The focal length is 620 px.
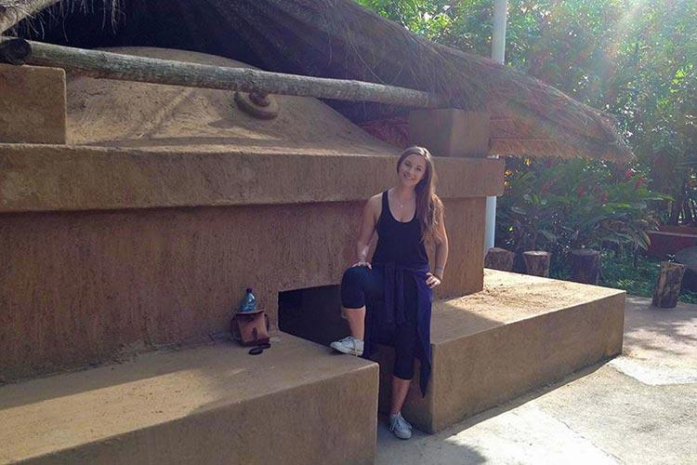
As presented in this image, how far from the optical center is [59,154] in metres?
2.82

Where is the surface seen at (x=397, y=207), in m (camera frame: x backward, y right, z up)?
(-3.76, 0.29, 0.15)

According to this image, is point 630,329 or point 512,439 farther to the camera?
point 630,329

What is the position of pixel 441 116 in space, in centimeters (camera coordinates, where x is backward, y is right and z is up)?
(-503, 75, 93)

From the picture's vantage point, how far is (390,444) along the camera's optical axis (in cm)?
371

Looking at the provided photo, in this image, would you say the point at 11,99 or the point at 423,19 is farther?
the point at 423,19

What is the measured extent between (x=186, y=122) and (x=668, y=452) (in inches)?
142

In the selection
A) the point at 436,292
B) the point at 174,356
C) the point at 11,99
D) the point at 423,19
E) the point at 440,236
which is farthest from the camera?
the point at 423,19

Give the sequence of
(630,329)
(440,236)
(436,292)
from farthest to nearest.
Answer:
(630,329), (436,292), (440,236)

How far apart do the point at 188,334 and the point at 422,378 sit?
4.66 ft

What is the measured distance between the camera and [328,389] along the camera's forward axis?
10.1ft

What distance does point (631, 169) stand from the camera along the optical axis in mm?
11750

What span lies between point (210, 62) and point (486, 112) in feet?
7.50

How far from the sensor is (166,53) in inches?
186

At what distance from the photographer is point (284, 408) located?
2910 mm

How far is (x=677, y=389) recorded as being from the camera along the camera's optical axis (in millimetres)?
4906

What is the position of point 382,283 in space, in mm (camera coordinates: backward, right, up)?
(-3672, 200, -298)

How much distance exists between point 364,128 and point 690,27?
962 cm

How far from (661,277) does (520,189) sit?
3119 millimetres

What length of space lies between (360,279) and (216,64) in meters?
2.26

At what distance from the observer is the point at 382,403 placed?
4.13 m

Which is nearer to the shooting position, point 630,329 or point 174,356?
point 174,356

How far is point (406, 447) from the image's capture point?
3.67 m
